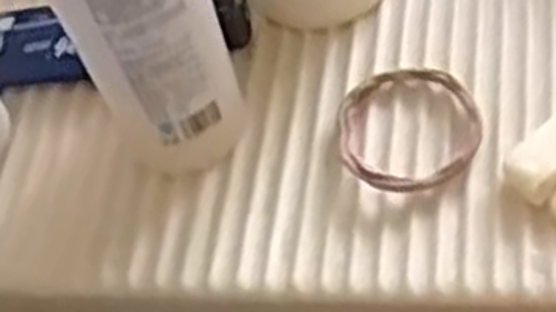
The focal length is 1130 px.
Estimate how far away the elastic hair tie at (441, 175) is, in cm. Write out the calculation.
Edge pixels: (337, 129), (483, 129)
Physical size ≈ 5.8 cm
Size in the image = 483 - 337 = 146 px
Distance from the camera = focal length * physical size / size in the image = 1130 * 5.8 / 146 = 44.9 cm
